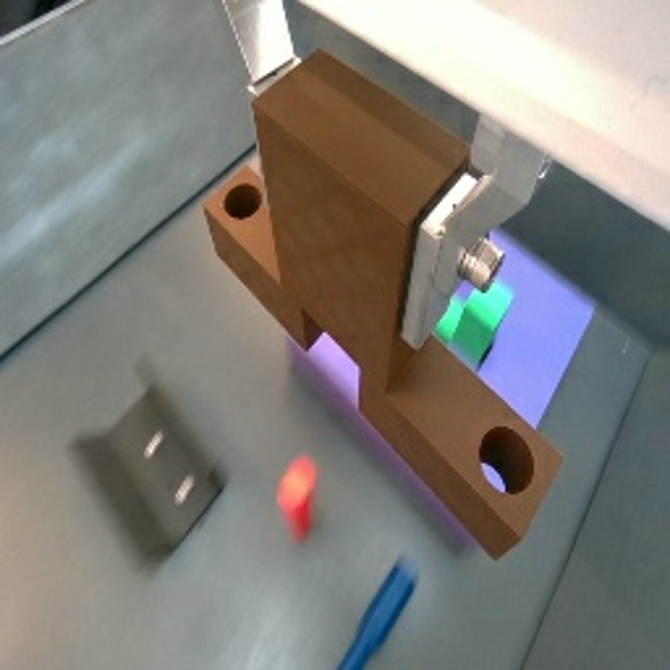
Prompt: I want to know how far the spot at (239, 208) is from the camera. Roughly is fine.
Response: It's roughly 22 cm from the lens.

Prompt: Is the spot at (365, 239) located more distant from the camera compared to the spot at (569, 213)?
Response: No

Prompt: By how much does the camera's distance to the spot at (58, 543) exceed its distance to the spot at (257, 90)? Roughly is fine.
Response: Roughly 24 cm.

Prompt: Depth of the spot at (370, 440) from the viewer? Roughly is fine.
Response: Close to 41 cm.

Prompt: What's the depth to the spot at (388, 532)? Roughly is fine.
Response: About 38 cm.

